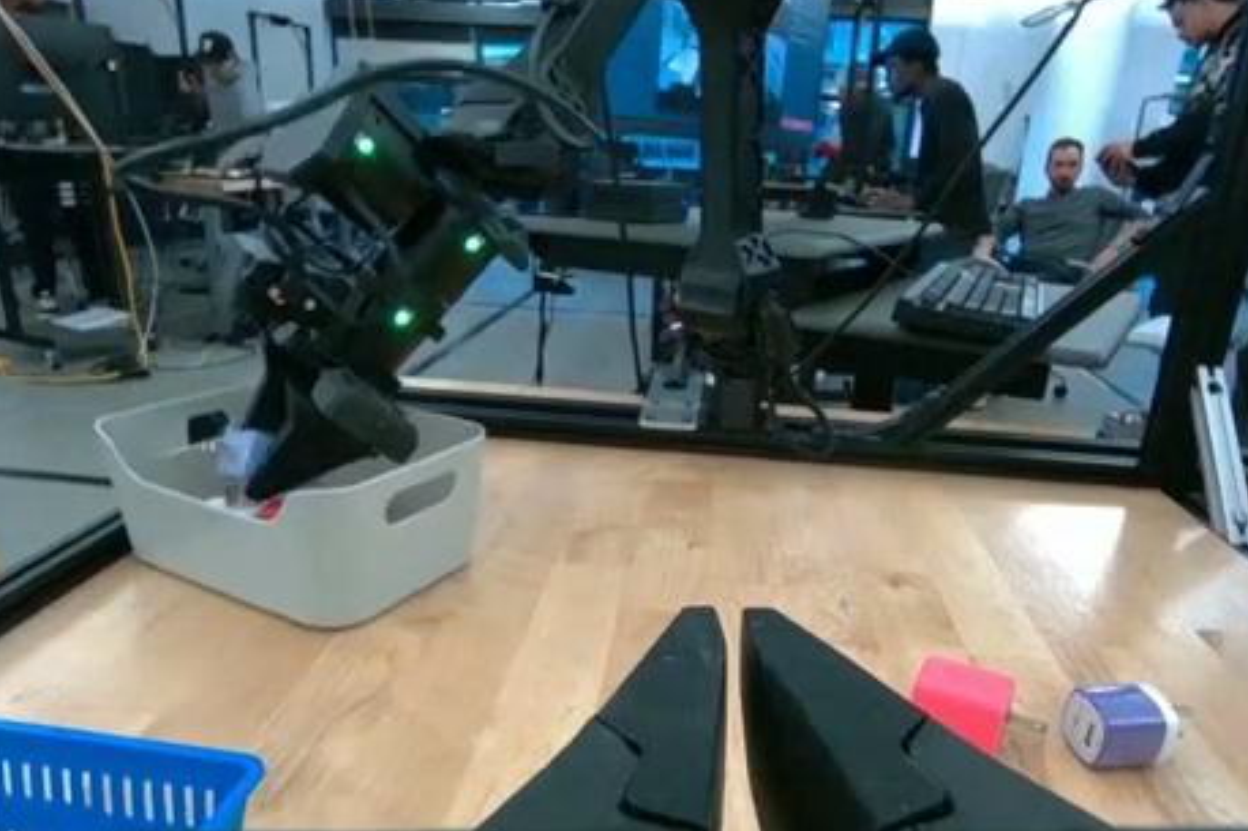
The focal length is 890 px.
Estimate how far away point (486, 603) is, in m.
0.526
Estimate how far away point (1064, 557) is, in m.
0.629
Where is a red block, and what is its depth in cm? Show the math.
Pixel: (960, 693)
Endpoints: (913, 689), (1007, 717)
Size in pixels = sqrt((1007 - 913)**2 + (717 - 689)**2) = 98 px
True size ~ 4.1 cm
Depth = focal length * true size / size in pixels = 890 * 4.1 / 98 = 37.2 cm
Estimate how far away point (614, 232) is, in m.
0.992
